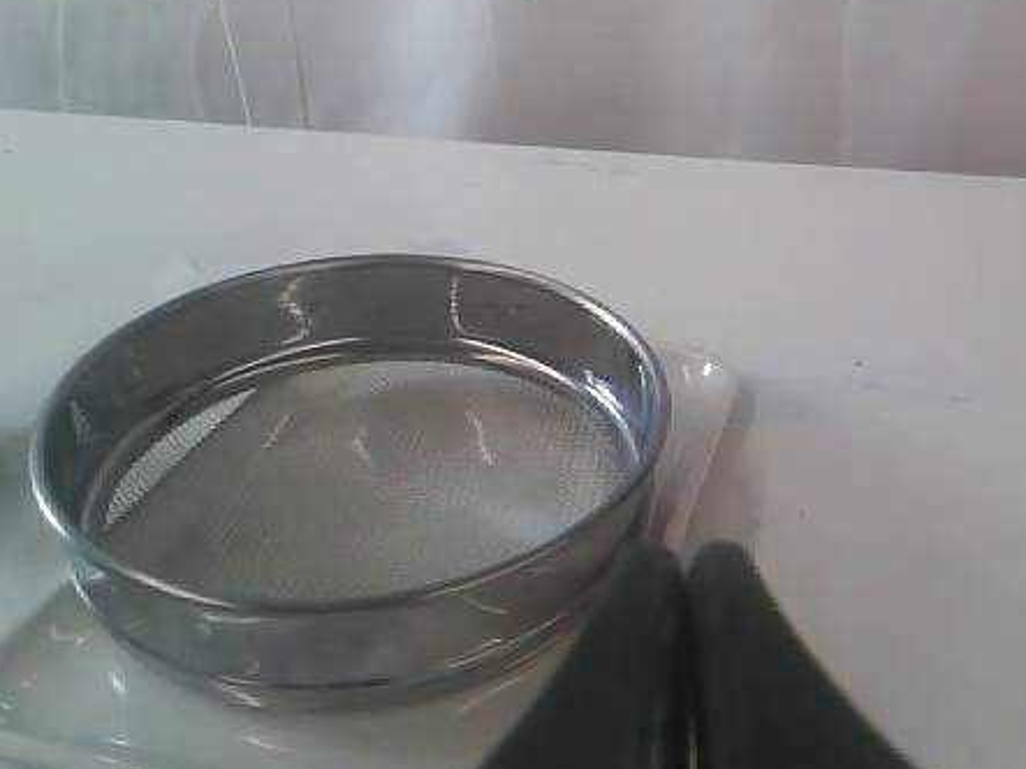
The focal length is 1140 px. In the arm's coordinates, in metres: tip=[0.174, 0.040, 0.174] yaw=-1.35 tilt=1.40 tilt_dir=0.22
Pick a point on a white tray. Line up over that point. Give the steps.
White tray: at (56, 698)
Spot straight below the gripper: below the image
Gap right in the image: about -0.176 m
Gap up in the image: about 0.153 m
Image right, in the arm's axes = (cos(yaw), sin(yaw)) = (cos(-1.35), sin(-1.35)) = (0.219, -0.976)
Image up, in the arm's axes = (-sin(yaw), cos(yaw)) = (0.976, 0.219)
Move = gap right * image right + gap up * image up = -0.176 * (0.219, -0.976) + 0.153 * (0.976, 0.219) = (0.111, 0.205) m
Goal = tip + move = (0.174, 0.040) + (0.111, 0.205) = (0.285, 0.245) m
Distance to move = sqrt(0.111^2 + 0.205^2) = 0.233 m
Lined up before the move (within 0.02 m)? 0.233 >= 0.02, so no
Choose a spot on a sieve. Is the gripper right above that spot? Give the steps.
Sieve: at (334, 480)
Spot straight below the gripper: below the image
Gap right in the image: about -0.117 m
Gap up in the image: about 0.249 m
Image right, in the arm's axes = (cos(yaw), sin(yaw)) = (cos(-1.35), sin(-1.35)) = (0.219, -0.976)
Image up, in the arm's axes = (-sin(yaw), cos(yaw)) = (0.976, 0.219)
Move = gap right * image right + gap up * image up = -0.117 * (0.219, -0.976) + 0.249 * (0.976, 0.219) = (0.217, 0.169) m
Goal = tip + move = (0.174, 0.040) + (0.217, 0.169) = (0.391, 0.209) m
Distance to move = sqrt(0.217^2 + 0.169^2) = 0.275 m
Lined up (within 0.02 m)? 0.275 >= 0.02, so no
